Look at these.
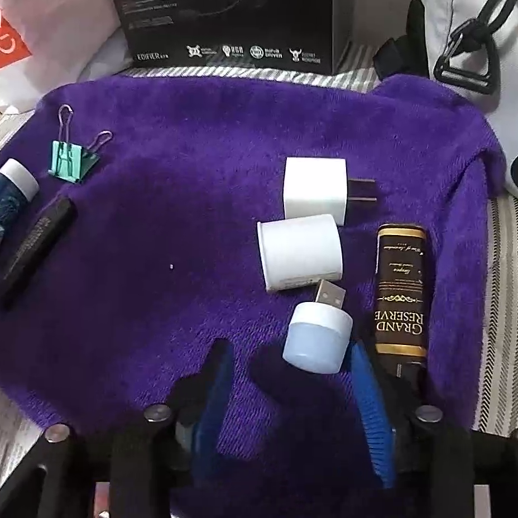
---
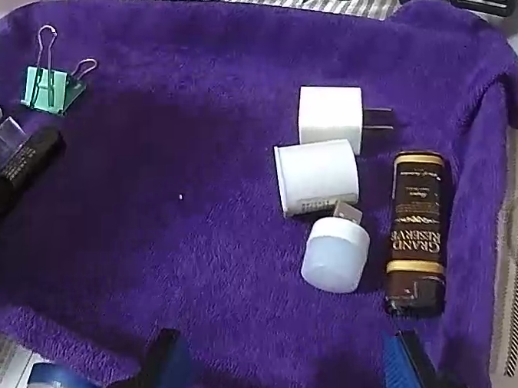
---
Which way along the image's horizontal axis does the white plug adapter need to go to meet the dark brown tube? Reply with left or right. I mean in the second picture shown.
right

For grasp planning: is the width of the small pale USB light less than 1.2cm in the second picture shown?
No.

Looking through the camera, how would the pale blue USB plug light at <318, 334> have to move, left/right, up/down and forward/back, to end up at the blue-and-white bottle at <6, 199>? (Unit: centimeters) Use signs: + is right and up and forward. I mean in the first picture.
-20.3, +6.7, +5.0

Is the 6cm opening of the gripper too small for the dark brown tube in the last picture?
No.

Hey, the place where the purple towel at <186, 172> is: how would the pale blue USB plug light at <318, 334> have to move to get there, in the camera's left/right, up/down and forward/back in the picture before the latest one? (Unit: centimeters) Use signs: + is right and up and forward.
-7.3, +7.9, +7.6

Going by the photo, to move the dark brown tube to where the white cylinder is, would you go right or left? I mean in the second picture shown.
left

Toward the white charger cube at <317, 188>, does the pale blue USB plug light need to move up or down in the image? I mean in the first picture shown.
up

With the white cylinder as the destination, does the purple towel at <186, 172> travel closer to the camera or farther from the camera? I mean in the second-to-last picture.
closer

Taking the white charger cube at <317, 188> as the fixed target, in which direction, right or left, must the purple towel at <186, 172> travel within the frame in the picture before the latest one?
right

